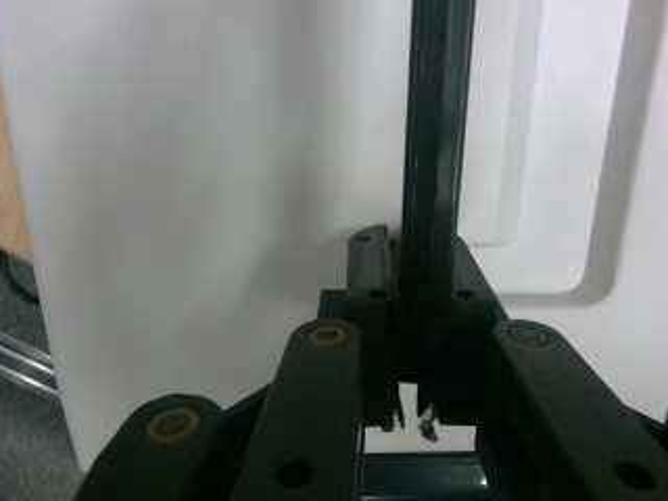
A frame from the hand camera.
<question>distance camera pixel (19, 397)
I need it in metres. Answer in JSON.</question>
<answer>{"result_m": 1.101}</answer>
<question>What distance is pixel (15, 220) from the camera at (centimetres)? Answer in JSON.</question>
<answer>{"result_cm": 20.5}</answer>
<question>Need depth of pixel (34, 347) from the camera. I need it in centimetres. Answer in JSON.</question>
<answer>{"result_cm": 108.2}</answer>
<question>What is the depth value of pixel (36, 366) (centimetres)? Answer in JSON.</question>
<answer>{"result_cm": 108.3}</answer>
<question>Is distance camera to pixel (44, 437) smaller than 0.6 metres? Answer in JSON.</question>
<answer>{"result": false}</answer>
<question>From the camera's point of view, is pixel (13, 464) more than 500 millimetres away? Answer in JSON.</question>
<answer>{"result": true}</answer>
